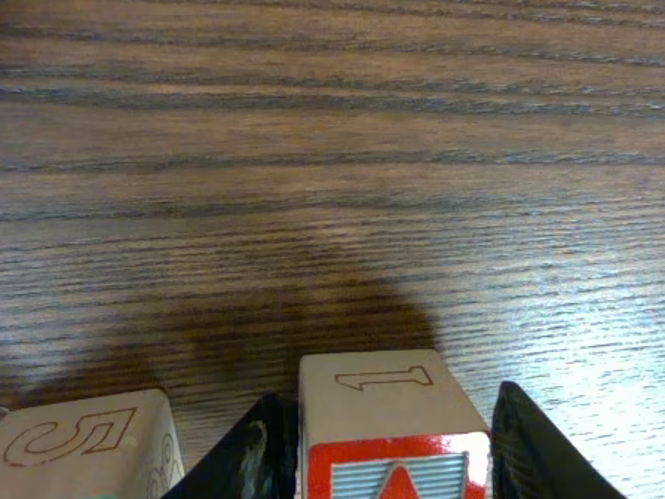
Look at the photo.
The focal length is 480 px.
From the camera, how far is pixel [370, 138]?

Its depth is about 9.5 cm.

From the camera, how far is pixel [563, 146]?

Its depth is about 9.9 cm.

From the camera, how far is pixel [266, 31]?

Its depth is about 8.9 cm.

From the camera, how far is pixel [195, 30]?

Its depth is about 8.8 cm.

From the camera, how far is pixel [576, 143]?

Its depth is about 9.9 cm.

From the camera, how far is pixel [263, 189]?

Its depth is about 9.6 cm.

